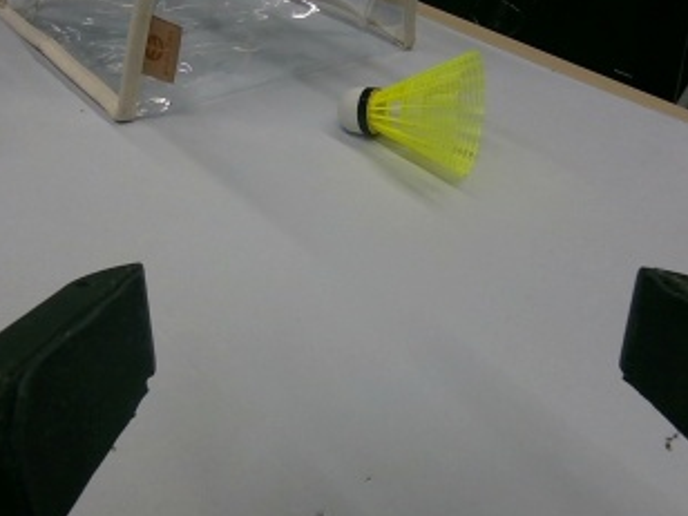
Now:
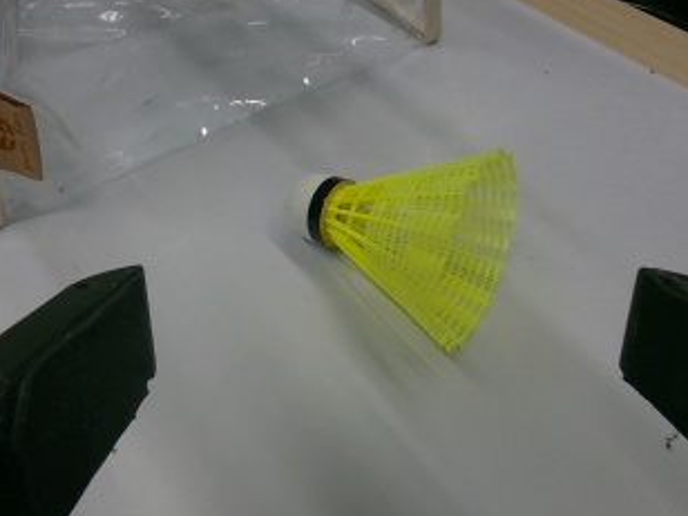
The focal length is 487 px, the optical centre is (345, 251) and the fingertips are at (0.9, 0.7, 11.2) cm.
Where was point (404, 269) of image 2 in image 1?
[425, 130]
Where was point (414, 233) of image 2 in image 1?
[430, 109]
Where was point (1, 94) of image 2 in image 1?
[162, 19]
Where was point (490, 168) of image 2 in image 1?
[471, 63]
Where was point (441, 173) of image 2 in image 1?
[442, 70]
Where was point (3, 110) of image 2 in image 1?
[161, 29]
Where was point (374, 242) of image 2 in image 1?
[404, 120]
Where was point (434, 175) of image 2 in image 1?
[437, 72]
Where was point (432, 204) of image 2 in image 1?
[439, 90]
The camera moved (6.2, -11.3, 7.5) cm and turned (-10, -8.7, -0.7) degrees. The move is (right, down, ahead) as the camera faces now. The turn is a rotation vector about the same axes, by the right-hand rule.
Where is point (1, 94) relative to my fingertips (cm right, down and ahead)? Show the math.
In image 1: (162, 19)
Lens distortion: small
Corrected for the turn = (162, 19) rotated by (10, 8.7, 0.7) degrees = (232, -84)
Shift in x = 232 - 1 = 231 px
Pixels from centre = 232 - 345 = -113 px
Depth = (focal length * move right - pixels from centre * move ahead) / shift = (487 * 6.2 - (-113) * 7.5) / 231 = (3019.4 - (-847.5)) / 231 = 3866.9 / 231 = 16.7 cm
Right of the camera ~ -11.9 cm
Down from the camera ~ -5.5 cm
From the fingertips = (right, down, depth) - fingertips = (-11.9, -5.5, 16.7) - (0.9, 0.7, 11.2) = (-12.8, -6.2, 5.5) cm
Is that point where the fingertips would close? no
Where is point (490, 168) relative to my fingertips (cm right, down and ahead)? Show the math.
In image 1: (471, 63)
Lens distortion: small
Corrected for the turn = (471, 63) rotated by (10, 8.7, 0.7) degrees = (573, -55)
Shift in y = -55 - 168 = -223 px
Pixels from centre = -55 - 251 = -306 px
Depth = (focal length * move down - pixels from centre * move ahead) / shift = (487 * (-11.3) - (-306) * 7.5) / (-223) = (-5503.1 - (-2295)) / (-223) = -3208.1 / (-223) = 14.4 cm
Right of the camera = (x - centre x) * depth / focal length = (490 - 345) * 14.4 / 487 = 4.3 cm
Down from the camera = (y - centre y) * depth / focal length = (168 - 251) * 14.4 / 487 = -2.5 cm
From the fingertips = (right, down, depth) - fingertips = (4.3, -2.5, 14.4) - (0.9, 0.7, 11.2) = (3.4, -3.2, 3.2) cm
Is that point where the fingertips would close? no
